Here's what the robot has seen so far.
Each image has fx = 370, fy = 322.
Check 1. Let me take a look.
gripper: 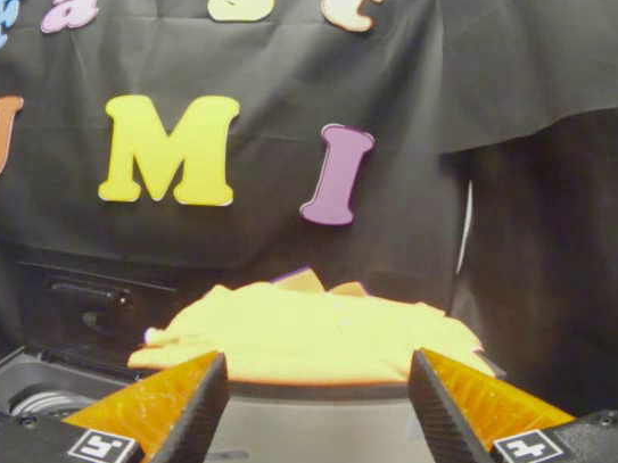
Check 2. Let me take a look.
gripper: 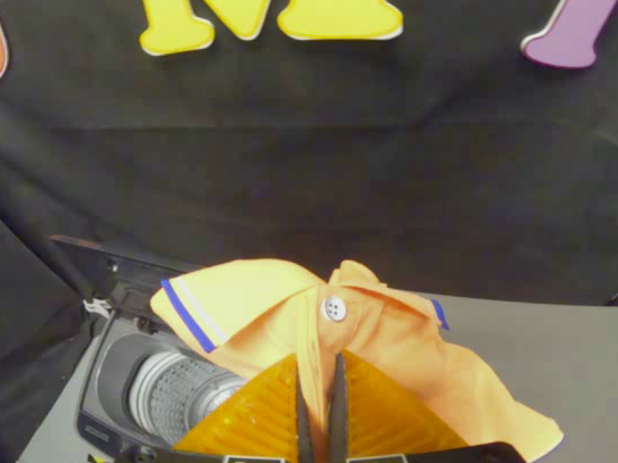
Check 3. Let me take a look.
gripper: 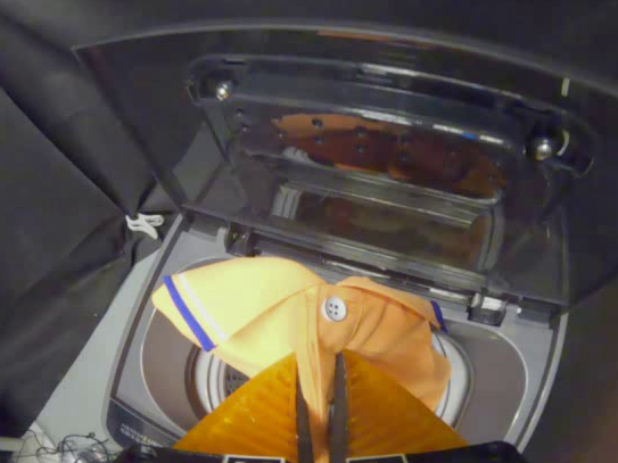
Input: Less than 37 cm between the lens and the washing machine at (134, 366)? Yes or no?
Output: Yes.
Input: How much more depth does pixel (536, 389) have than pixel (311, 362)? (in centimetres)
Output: 9.1 cm.
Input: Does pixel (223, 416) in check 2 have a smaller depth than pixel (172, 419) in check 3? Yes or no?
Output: Yes.
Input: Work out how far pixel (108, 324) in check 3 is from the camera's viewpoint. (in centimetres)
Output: 104.5 cm.
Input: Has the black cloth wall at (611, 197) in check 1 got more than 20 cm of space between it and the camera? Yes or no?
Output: Yes.
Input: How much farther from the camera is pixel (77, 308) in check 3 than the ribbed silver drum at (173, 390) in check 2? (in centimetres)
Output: 44.5 cm.
